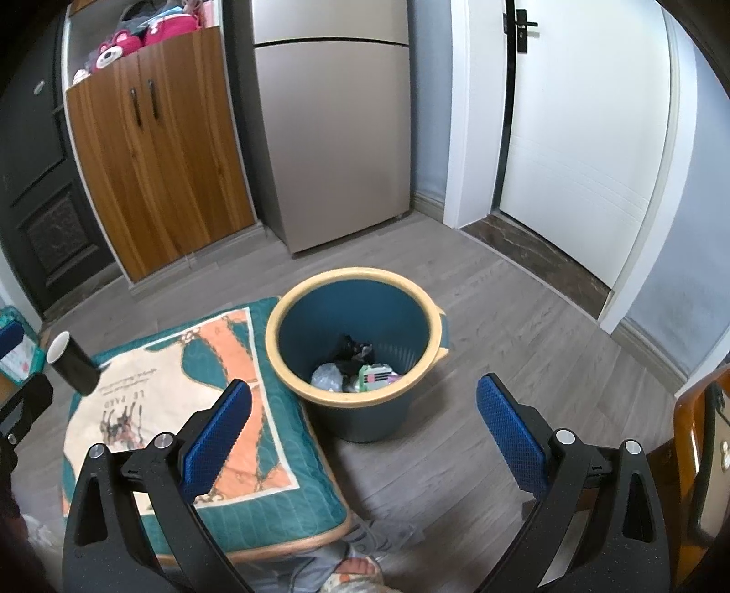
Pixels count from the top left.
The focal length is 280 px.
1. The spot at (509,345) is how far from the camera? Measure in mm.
That's 687 mm.
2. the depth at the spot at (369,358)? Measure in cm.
The depth is 59.9 cm.
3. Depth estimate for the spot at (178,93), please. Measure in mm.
About 580 mm.
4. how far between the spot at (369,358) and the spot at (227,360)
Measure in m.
Looks like 0.301 m.
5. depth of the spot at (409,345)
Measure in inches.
It's roughly 20.8 in from the lens.
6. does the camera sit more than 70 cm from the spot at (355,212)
yep
